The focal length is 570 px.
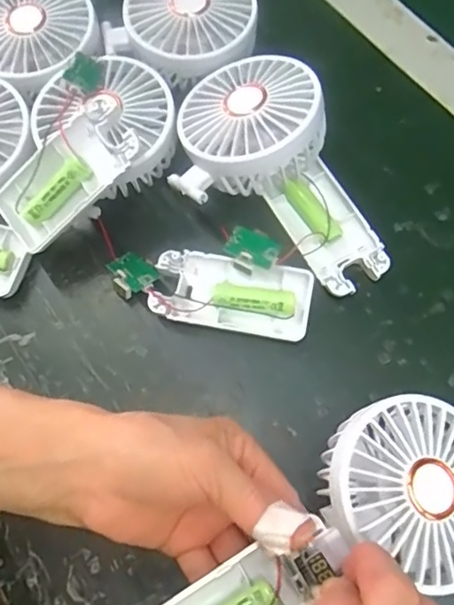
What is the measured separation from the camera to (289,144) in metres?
0.32

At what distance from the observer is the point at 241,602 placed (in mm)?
250

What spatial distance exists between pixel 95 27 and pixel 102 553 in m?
0.33

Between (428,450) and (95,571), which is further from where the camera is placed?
(95,571)

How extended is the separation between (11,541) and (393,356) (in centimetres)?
23.6

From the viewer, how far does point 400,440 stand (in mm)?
269

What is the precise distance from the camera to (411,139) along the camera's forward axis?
385 mm

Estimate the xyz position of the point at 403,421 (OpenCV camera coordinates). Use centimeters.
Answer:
(8.4, 5.7, 27.3)

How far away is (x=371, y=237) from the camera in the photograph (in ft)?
1.14

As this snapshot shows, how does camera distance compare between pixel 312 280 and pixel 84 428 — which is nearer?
pixel 84 428

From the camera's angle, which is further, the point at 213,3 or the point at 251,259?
the point at 213,3

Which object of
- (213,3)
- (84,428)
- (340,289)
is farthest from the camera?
(213,3)

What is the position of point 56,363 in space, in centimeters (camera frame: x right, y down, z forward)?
(-10.2, 3.6, 34.3)

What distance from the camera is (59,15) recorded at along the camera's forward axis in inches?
14.94

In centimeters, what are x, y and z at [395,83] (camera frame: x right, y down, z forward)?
(11.7, -15.3, 39.7)

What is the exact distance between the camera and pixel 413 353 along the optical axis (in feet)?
1.10

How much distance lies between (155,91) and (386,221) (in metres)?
0.17

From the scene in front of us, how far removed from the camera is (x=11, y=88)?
1.179ft

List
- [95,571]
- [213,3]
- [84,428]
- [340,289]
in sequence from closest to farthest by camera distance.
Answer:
[84,428] < [95,571] < [340,289] < [213,3]

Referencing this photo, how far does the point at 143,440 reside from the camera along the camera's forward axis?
258mm

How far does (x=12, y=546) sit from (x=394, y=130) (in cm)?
34.7

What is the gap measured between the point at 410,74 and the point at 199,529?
1.076 feet

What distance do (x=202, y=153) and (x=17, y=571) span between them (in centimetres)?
24.9
